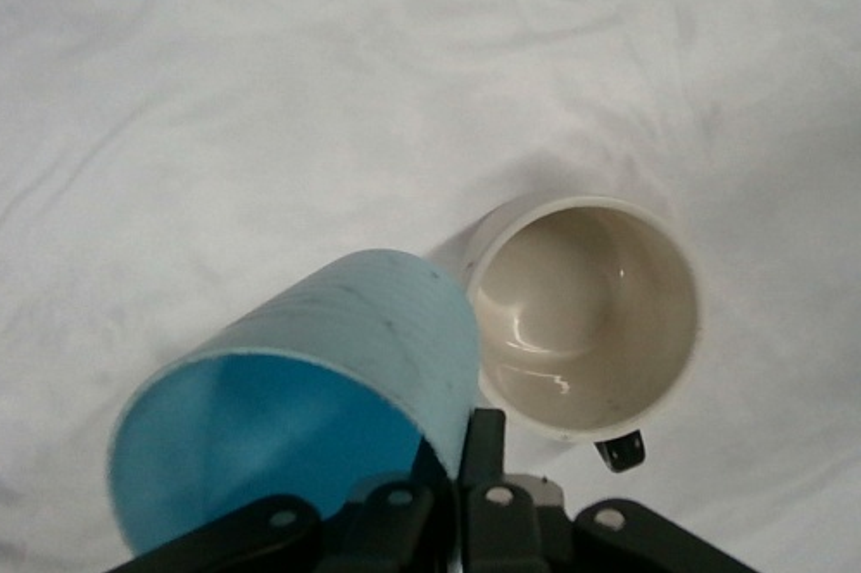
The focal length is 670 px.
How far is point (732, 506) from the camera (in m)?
0.36
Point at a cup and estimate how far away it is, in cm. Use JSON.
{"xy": [580, 290], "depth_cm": 32.3}
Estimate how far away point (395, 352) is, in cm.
14.0
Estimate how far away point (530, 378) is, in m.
0.31
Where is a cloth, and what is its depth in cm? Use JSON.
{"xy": [273, 40], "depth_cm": 29.5}
